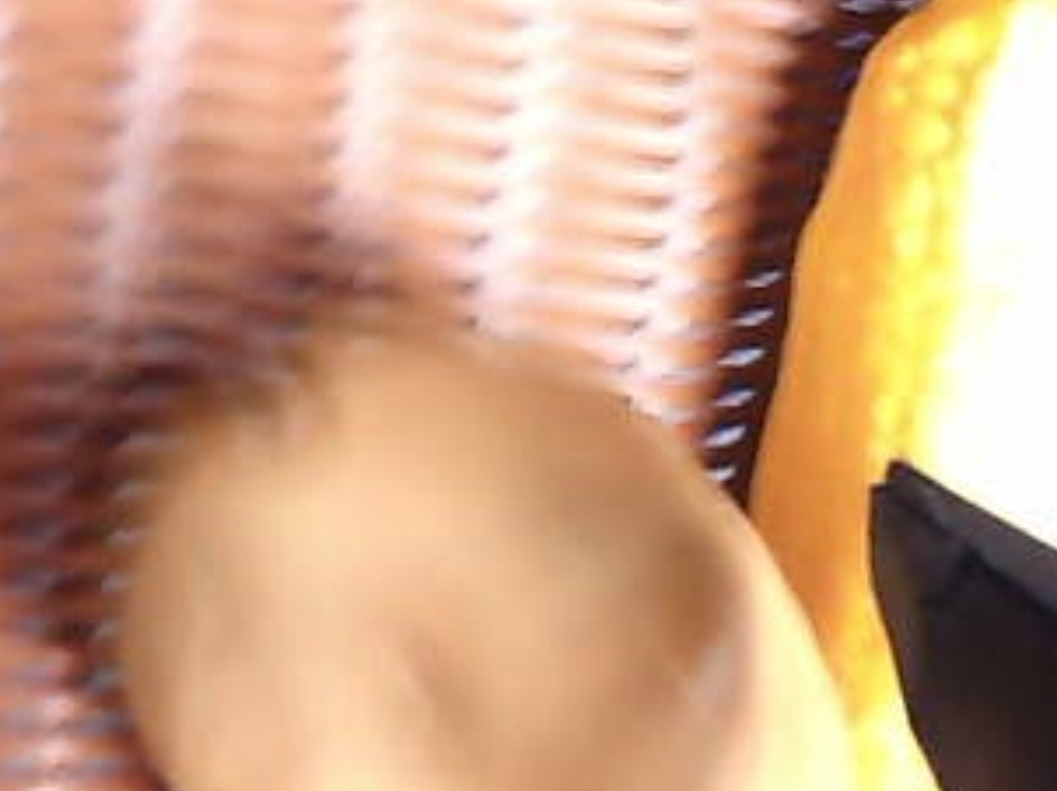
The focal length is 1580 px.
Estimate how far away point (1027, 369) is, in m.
0.193
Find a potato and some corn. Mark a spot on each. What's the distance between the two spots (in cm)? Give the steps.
Potato: pixel (488, 726), depth ~ 14.1 cm
Corn: pixel (978, 376), depth ~ 19.1 cm
Offset in the image plane ~ 6.6 cm
Depth offset = 19.1 - 14.1 = 5.0 cm
Total distance = sqrt(offset in the image plane**2 + depth offset**2) = sqrt(6.6**2 + 5.0**2) = 8.3 cm
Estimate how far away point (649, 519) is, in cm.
15.1
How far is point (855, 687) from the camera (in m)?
0.179
